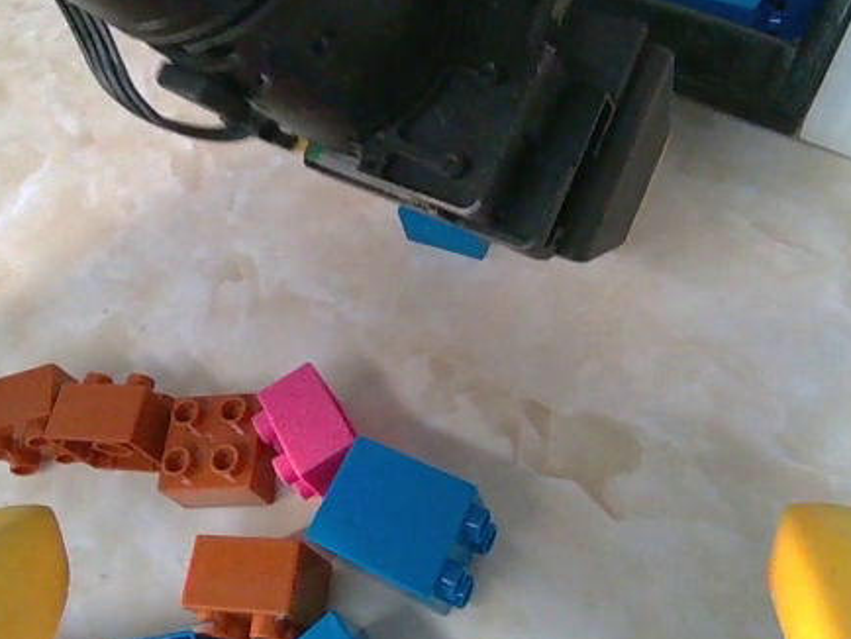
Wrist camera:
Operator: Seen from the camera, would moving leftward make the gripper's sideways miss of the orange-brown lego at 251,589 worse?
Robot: No.
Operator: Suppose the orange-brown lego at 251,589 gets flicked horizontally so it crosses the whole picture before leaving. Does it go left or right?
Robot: Right.
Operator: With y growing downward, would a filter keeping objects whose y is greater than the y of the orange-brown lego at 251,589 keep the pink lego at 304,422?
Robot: No.
